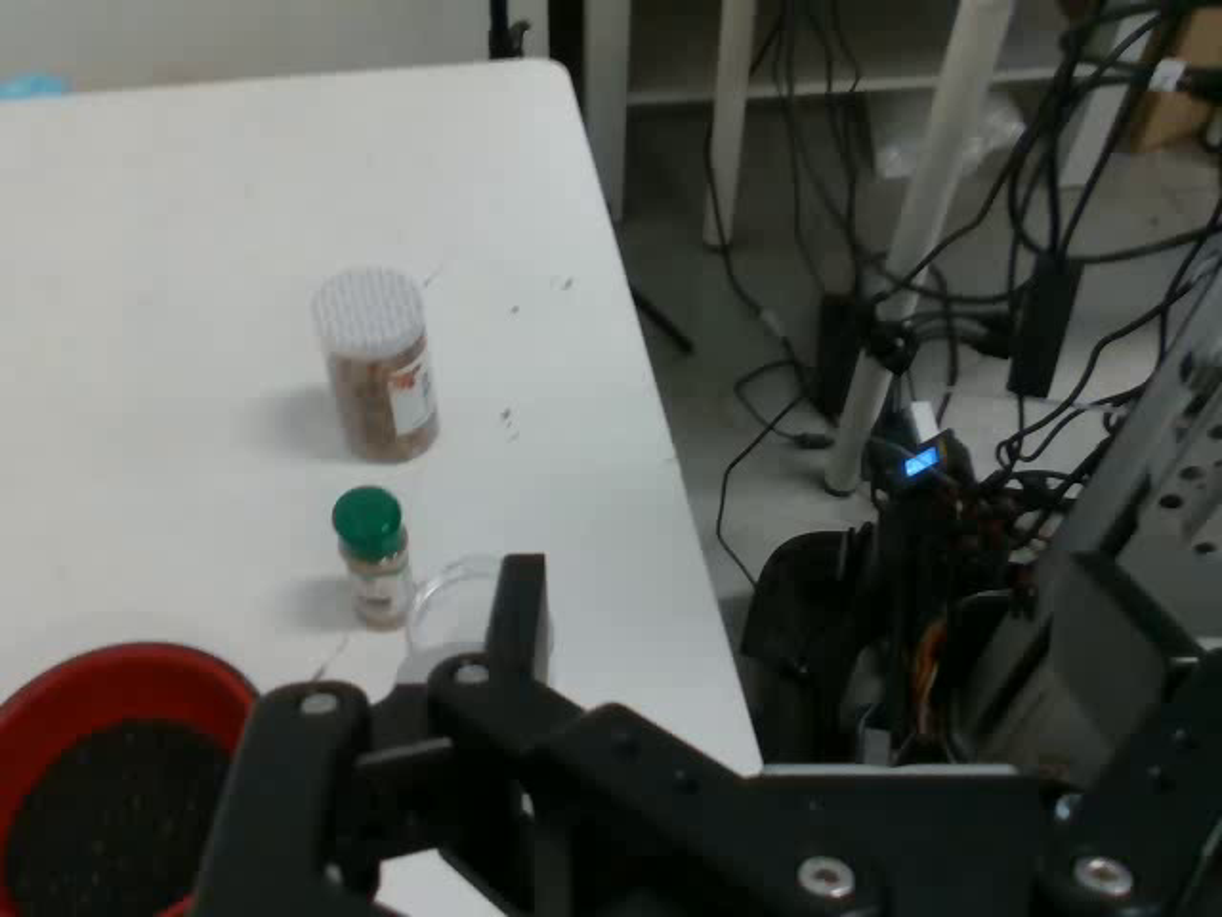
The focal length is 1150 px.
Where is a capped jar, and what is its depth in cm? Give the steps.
Position in the image: (379, 363)
Edges: (329, 372), (429, 358)
Apparent span = sqrt((429 - 329)**2 + (372 - 358)**2) = 101 px
Real span ~ 6.1 cm
Distance = focal length * real span / apparent span = 1150 * 6.1 / 101 = 69.5 cm
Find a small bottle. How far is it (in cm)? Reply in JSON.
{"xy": [371, 556], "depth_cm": 61.9}
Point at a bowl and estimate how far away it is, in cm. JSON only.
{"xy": [113, 686], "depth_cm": 61.5}
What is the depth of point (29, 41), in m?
1.102
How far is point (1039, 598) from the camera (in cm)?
79.6
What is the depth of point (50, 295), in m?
0.836
